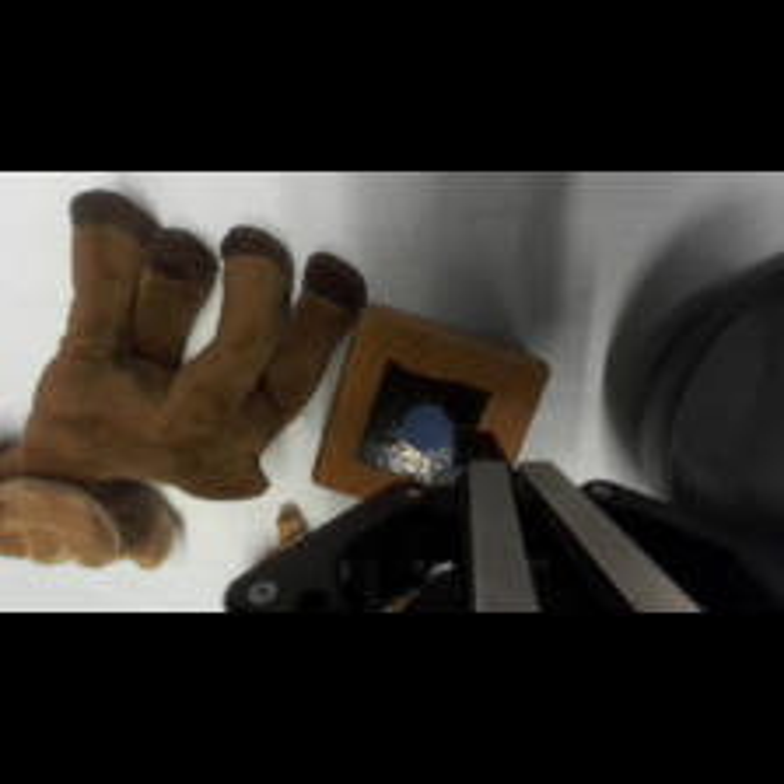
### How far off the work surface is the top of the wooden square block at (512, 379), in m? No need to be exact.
Its top is 0.04m up.

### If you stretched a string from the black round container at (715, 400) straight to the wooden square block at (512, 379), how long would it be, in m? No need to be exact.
Around 0.13m.

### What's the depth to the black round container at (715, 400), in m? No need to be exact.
I'd estimate 0.23m.

